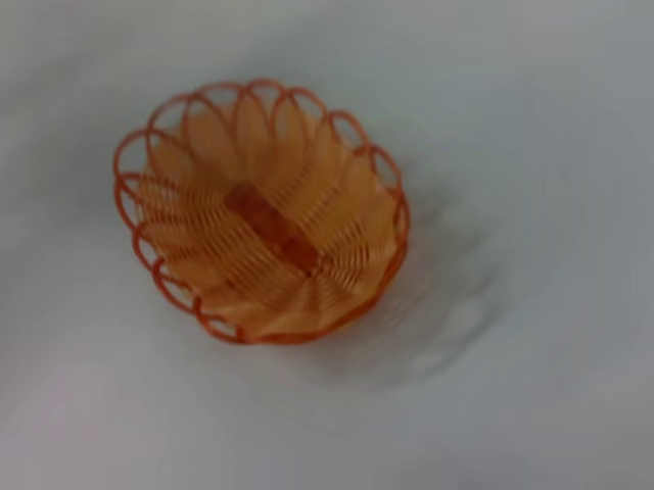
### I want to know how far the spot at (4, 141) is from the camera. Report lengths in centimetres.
40.7 centimetres

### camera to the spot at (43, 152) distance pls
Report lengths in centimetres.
39.7 centimetres

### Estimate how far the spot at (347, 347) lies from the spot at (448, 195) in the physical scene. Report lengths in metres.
0.099 metres

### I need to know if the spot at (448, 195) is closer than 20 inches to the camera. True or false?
True

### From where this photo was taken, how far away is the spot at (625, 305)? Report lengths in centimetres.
29.3 centimetres

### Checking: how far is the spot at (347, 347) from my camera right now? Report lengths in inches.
12.2 inches

